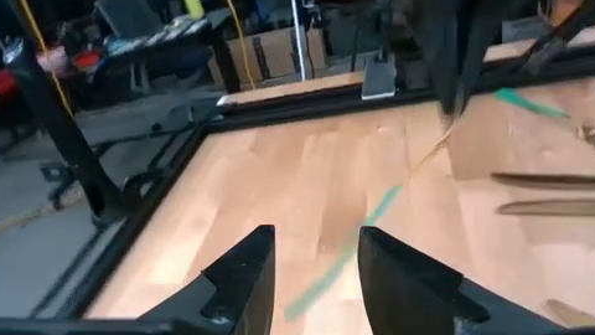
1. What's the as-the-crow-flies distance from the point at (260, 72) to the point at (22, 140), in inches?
102.6in
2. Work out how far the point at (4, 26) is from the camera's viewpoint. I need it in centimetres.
306.3cm
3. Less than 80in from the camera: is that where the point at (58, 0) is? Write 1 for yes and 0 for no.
0
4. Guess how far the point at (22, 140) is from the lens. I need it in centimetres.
390.9cm
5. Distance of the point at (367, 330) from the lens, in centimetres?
32.1cm
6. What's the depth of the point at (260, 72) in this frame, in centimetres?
346.0cm
